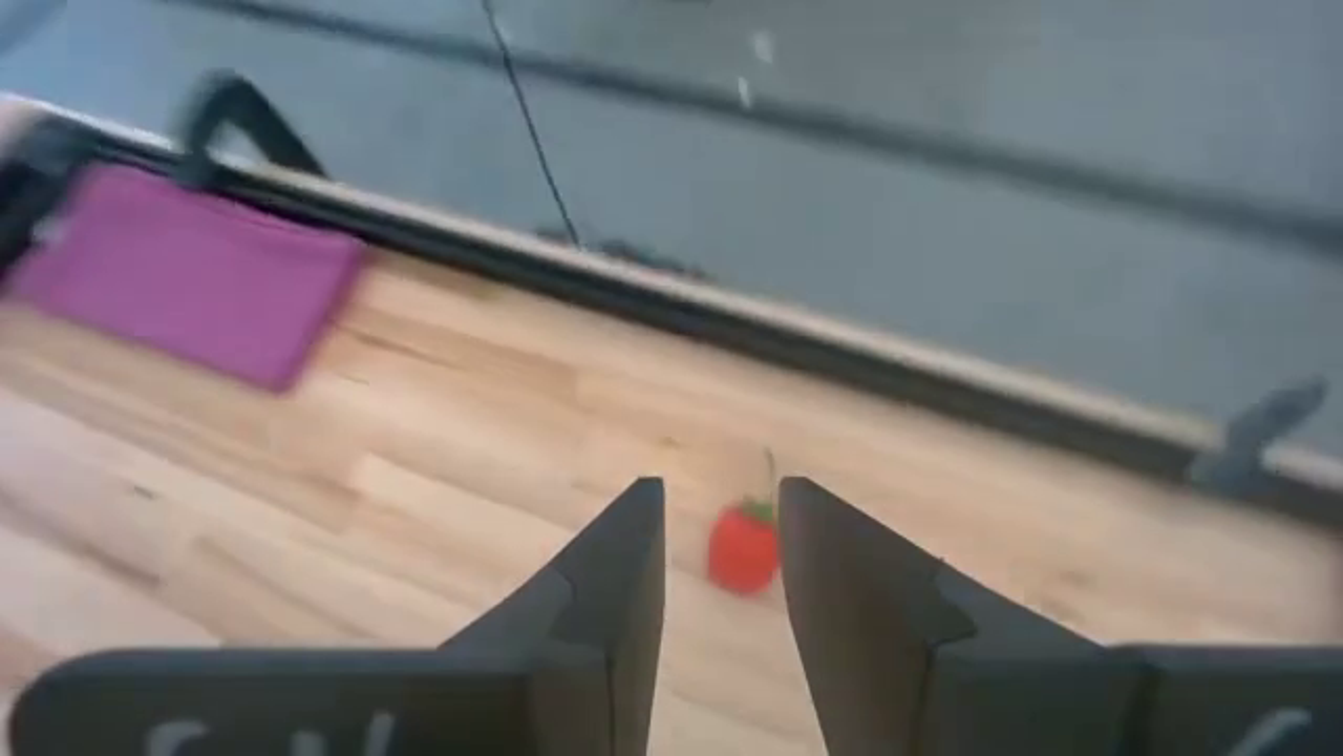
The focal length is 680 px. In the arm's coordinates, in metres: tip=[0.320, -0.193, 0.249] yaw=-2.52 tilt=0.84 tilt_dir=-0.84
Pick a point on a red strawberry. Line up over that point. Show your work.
Red strawberry: at (743, 538)
Where the gripper would land: (755, 654)
Offset right in the image ≈ -0.003 m
Offset up in the image ≈ 0.051 m
Image right, in the arm's axes = (cos(yaw), sin(yaw)) = (cos(-2.52), sin(-2.52)) = (-0.813, -0.582)
Image up, in the arm's axes = (-sin(yaw), cos(yaw)) = (0.582, -0.813)
Move = offset right × image right + offset up × image up = -0.003 × (-0.813, -0.582) + 0.051 × (0.582, -0.813) = (0.032, -0.040) m
New position = tip + move = (0.320, -0.193) + (0.032, -0.040) = (0.352, -0.233) m
Distance to move = √(0.032² + (-0.040)²) = 0.051 m
Lined up before moving (within 0.02 m)? 0.051 ≥ 0.02, so no
